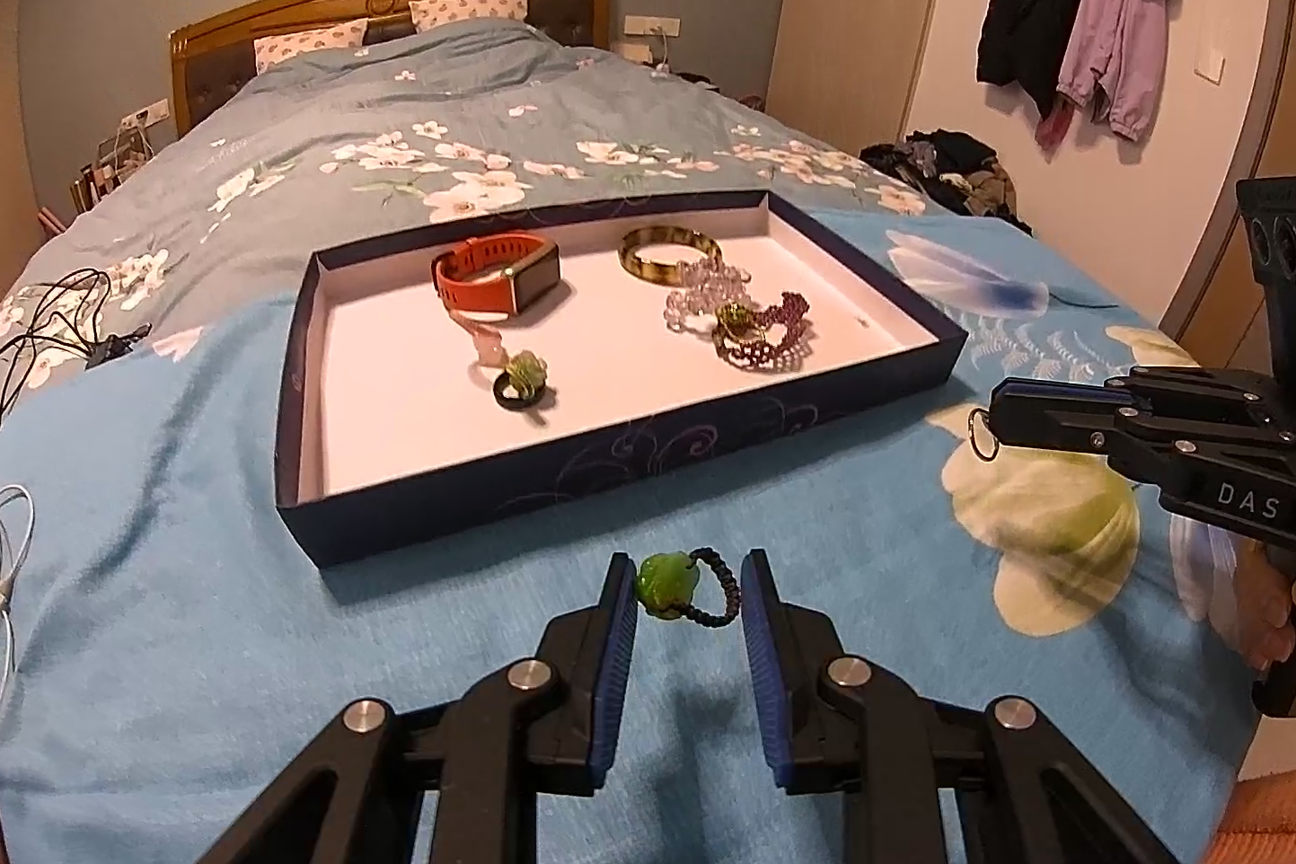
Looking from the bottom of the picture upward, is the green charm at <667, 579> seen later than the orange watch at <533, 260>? no
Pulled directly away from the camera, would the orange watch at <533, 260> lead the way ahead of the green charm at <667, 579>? yes
